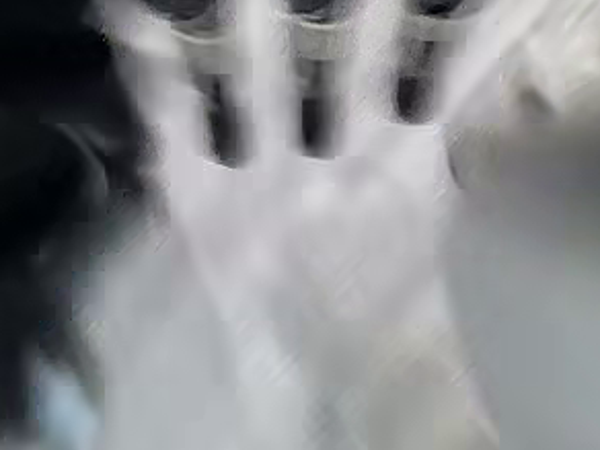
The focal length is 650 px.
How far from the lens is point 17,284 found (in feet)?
0.514

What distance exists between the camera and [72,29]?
0.070m

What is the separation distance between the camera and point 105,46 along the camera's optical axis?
9.3 cm

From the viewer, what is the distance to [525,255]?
0.118 meters

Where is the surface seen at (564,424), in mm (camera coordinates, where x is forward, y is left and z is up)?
(111, -43, -32)

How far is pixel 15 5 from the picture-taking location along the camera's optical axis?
0.063m

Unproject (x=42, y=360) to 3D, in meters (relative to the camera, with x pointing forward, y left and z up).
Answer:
(0.179, 0.071, -0.037)

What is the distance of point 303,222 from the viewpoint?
0.636 meters

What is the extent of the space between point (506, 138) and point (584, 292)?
0.164 feet

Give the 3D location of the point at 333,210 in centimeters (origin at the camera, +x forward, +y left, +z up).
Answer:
(62.9, -3.3, 1.4)

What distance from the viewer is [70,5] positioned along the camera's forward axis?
0.217 feet

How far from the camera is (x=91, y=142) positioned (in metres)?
0.123

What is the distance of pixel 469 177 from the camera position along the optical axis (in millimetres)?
145
